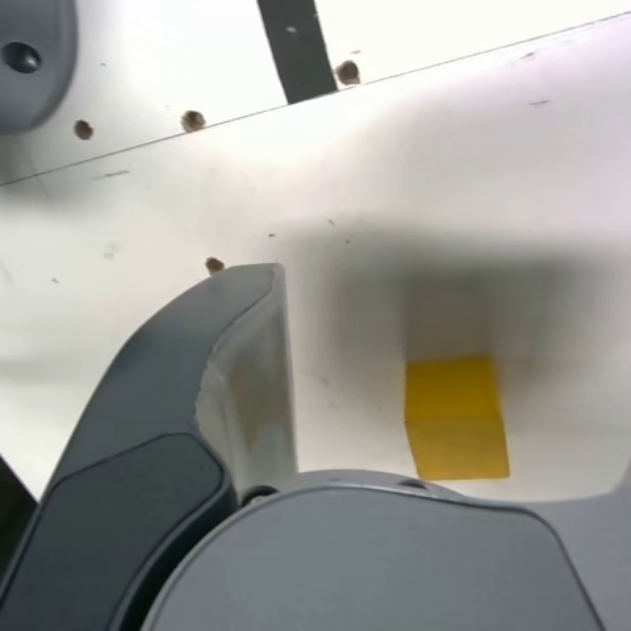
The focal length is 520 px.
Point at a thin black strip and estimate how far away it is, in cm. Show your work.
Pixel: (296, 46)
Opposite edges: (272, 52), (323, 39)
Span in pixels = sqrt((323 - 272)^2 + (52 - 39)^2) = 53 px
Actual span: about 1.9 cm
Distance = focal length * actual span / span in pixels = 520 * 1.9 / 53 = 18.6 cm
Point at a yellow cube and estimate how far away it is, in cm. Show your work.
Pixel: (456, 418)
Opposite edges: (449, 359), (460, 480)
Span in pixels = sqrt((460 - 449)^2 + (480 - 359)^2) = 121 px
Actual span: about 5.5 cm
Distance = focal length * actual span / span in pixels = 520 * 5.5 / 121 = 23.6 cm
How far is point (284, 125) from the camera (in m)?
0.20
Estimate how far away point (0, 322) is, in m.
0.30
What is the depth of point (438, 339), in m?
0.24
